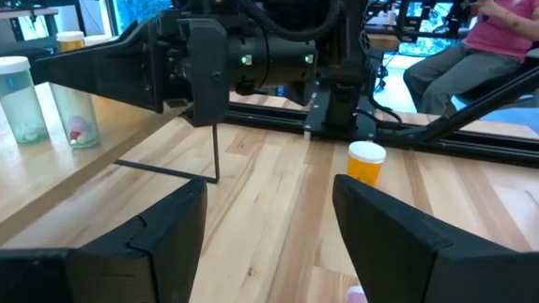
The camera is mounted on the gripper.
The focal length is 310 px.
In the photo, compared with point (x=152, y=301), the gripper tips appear higher.
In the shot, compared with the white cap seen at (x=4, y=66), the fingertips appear lower.
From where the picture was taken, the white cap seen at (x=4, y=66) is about 0.207m away.
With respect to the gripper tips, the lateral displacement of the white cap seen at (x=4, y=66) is 0.174m to the left.
